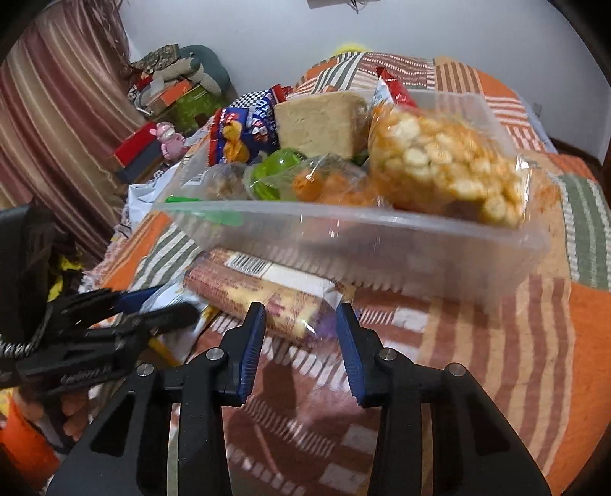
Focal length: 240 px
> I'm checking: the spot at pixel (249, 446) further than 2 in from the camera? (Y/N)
Y
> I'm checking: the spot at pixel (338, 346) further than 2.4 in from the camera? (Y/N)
Y
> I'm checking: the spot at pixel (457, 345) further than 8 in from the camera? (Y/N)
N
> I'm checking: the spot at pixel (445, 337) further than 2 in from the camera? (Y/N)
Y
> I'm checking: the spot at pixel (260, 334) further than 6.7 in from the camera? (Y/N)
N
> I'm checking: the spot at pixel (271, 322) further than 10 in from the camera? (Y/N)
N
